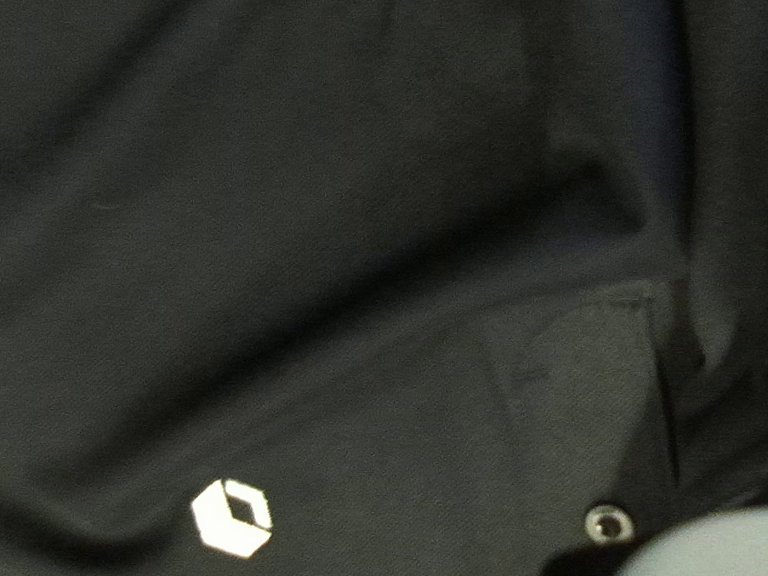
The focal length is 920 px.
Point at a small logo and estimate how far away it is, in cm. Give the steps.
Location: (231, 536)
Opposite edges: (192, 504), (270, 530)
Size in pixels = sqrt((270 - 192)^2 + (530 - 504)^2) = 82 px
Real size: about 2.1 cm
Distance from the camera = focal length * real size / size in pixels = 920 * 2.1 / 82 = 23.6 cm
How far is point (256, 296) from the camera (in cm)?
20.6
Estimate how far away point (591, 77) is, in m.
0.172
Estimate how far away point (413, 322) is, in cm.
19.7
